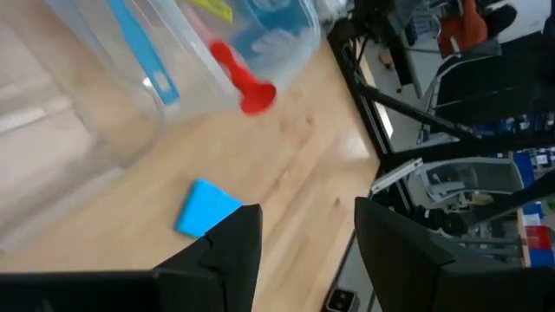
From the surface at (174,198) to the surface at (506,172) it is 2754 millimetres.
The depth of the surface at (506,172) is 2251 millimetres.
The surface at (68,269) sits 234 millimetres from the camera.
Measured from the camera, the surface at (122,171) is 280 millimetres away.
The distance from the camera to the surface at (270,47) is 371 millimetres.
From where the picture was taken, the surface at (174,198) is about 316 millimetres away.
